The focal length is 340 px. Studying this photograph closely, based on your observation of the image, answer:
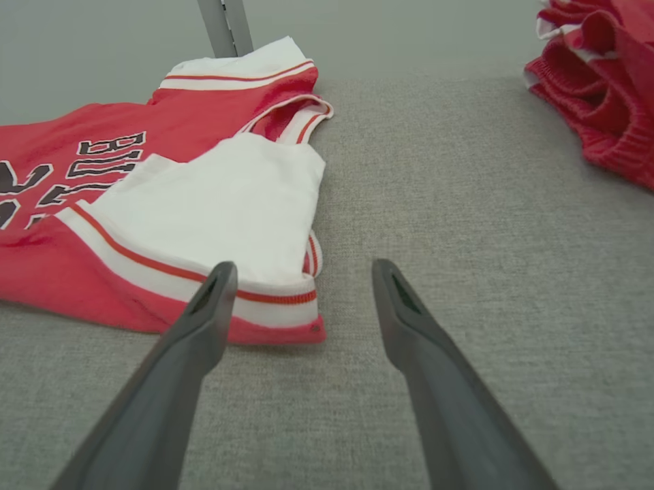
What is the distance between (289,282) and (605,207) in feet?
0.499

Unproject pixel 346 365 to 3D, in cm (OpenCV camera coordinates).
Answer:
(0.7, 4.4, 12.4)

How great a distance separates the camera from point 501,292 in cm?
13.9

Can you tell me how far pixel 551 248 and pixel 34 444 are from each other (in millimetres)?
222

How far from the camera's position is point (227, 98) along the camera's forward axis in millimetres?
282

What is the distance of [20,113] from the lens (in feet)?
2.210

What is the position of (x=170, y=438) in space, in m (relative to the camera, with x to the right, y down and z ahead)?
(-0.030, 0.037, 0.060)

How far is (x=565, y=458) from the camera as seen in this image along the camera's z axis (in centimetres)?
10.4

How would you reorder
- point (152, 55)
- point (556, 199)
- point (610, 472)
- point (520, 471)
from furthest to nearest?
1. point (152, 55)
2. point (556, 199)
3. point (610, 472)
4. point (520, 471)

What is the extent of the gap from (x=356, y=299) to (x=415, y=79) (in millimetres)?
226

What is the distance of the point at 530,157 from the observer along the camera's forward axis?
0.637ft

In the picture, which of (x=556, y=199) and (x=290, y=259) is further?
(x=556, y=199)

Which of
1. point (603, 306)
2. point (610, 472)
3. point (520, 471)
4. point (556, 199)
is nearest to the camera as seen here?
point (520, 471)

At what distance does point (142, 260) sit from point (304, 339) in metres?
0.078

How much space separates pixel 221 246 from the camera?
13.4cm

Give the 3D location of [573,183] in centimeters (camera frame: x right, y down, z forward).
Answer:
(12.2, -3.1, 17.7)

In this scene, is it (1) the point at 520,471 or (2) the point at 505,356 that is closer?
(1) the point at 520,471

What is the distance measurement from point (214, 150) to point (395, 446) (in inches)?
6.46

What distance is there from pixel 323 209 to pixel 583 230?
4.57 inches

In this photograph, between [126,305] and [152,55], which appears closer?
[126,305]

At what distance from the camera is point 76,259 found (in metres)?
0.152

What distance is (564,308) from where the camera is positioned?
0.133 m

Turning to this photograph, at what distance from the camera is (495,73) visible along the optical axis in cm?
28.1
